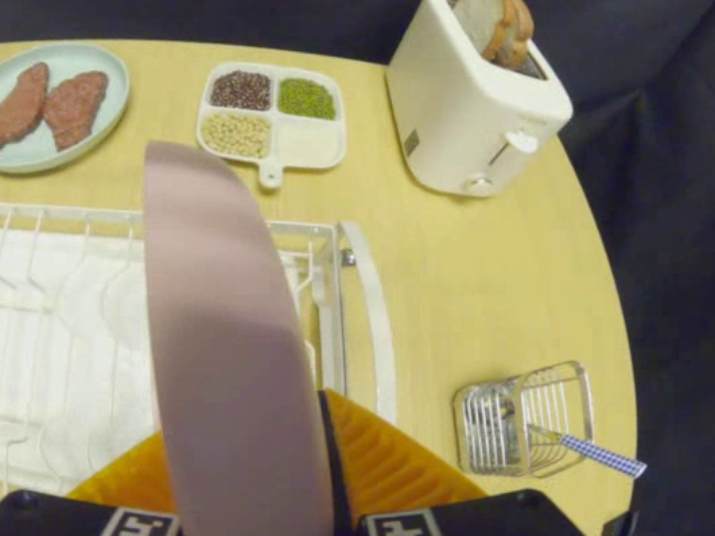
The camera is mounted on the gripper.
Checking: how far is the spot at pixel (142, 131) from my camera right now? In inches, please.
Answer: 15.3 inches.
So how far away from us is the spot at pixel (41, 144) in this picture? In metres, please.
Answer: 0.339 metres.
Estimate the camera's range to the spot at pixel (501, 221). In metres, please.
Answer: 0.500 metres.
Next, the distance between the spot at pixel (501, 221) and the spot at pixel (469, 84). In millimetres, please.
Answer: 210 millimetres.
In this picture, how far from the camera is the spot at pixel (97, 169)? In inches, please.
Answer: 13.9 inches.
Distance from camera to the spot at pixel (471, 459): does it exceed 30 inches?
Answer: No.
